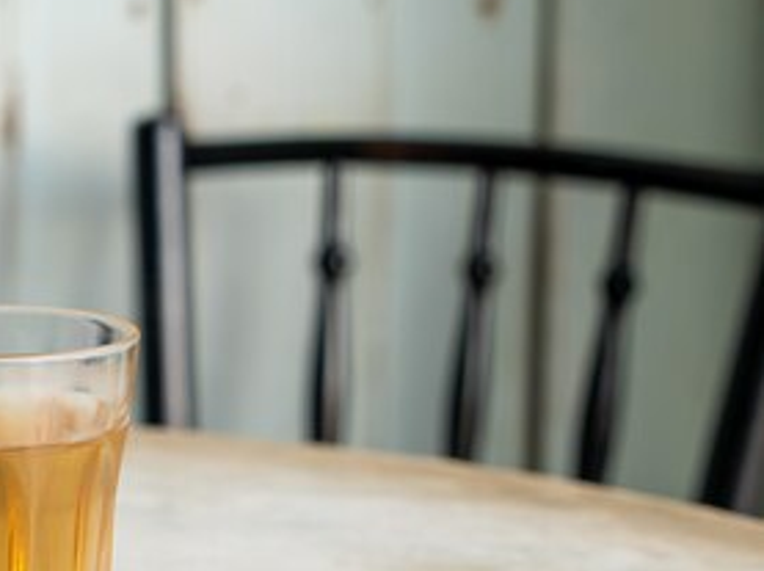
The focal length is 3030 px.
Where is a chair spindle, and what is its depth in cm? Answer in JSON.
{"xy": [608, 346], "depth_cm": 115.6}
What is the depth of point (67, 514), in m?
0.71
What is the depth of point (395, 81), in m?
1.34
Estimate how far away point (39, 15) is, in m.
1.33
